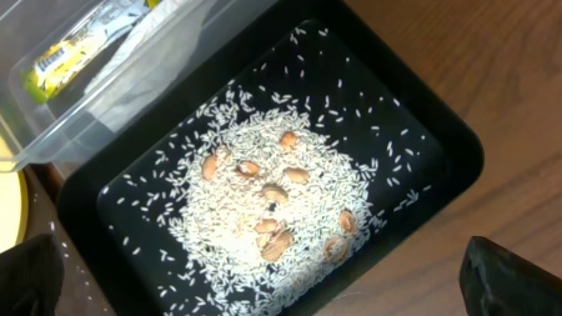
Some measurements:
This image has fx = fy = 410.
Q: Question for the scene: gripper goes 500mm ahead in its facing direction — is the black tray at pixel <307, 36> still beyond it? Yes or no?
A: no
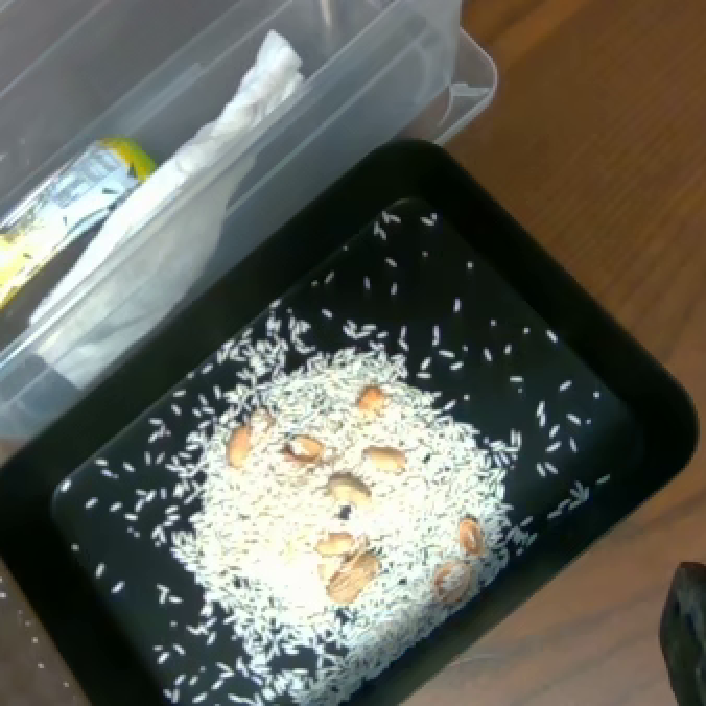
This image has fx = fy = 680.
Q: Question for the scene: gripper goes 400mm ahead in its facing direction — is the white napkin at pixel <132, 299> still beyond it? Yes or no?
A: no
